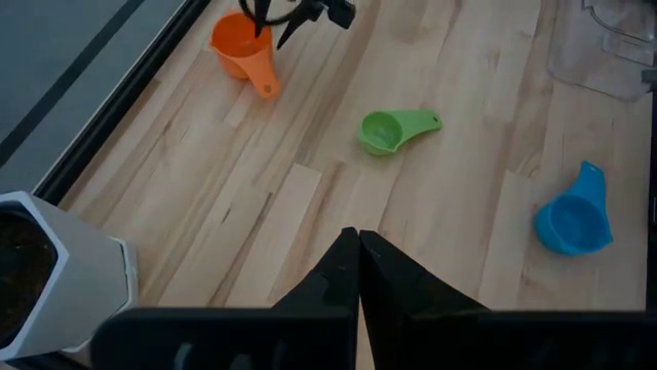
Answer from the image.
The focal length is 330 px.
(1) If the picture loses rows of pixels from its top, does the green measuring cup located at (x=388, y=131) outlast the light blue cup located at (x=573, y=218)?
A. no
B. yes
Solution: A
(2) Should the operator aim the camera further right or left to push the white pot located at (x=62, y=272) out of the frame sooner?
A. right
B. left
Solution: A
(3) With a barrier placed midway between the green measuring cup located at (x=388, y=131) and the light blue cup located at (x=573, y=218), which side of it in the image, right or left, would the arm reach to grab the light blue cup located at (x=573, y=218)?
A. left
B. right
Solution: B
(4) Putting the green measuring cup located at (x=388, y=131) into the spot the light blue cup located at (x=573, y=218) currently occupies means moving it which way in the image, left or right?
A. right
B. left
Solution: A
